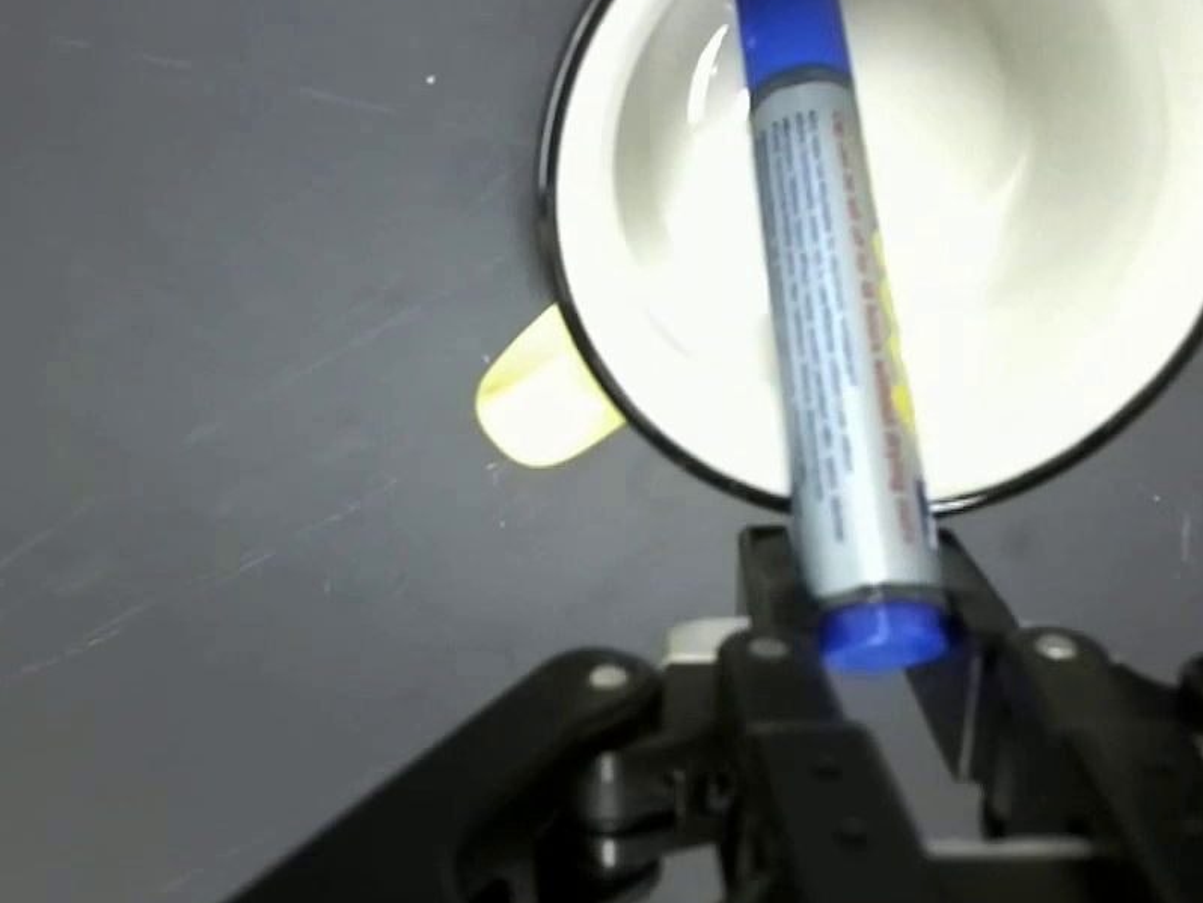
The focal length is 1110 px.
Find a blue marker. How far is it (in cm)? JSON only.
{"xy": [861, 510], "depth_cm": 14.9}
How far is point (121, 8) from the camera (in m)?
0.22
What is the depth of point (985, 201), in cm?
21.4
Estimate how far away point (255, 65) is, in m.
0.23
